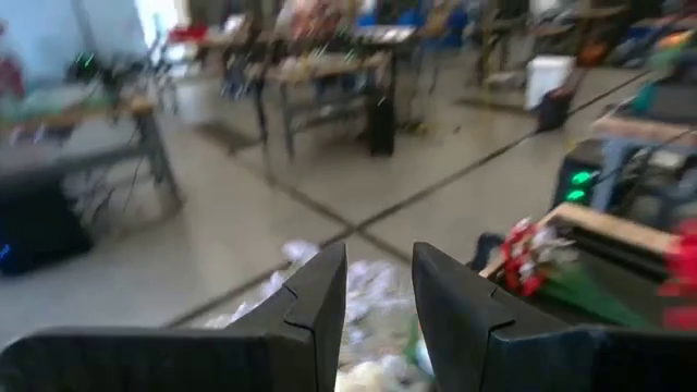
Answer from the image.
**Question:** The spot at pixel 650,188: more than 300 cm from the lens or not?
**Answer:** no

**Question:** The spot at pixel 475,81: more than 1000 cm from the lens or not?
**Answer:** no

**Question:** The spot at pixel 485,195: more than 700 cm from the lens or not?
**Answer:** no

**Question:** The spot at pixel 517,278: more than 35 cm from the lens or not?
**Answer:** yes

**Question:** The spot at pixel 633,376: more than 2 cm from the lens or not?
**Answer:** yes

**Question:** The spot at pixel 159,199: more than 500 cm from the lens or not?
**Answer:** no

